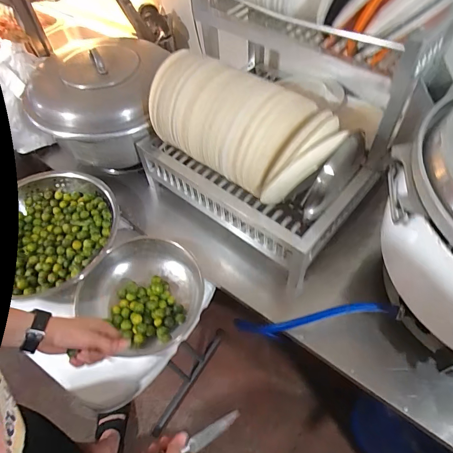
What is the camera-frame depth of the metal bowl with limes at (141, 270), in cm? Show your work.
Edges: (74, 299), (203, 299)
Actual size parallel to the image plane: about 30.1 cm
Size in pixels = 203 - 74 = 129 px
Focal length: about 350 px
Distance = focal length * actual size / size in pixels = 350 * 30.1 / 129 = 81.7 cm
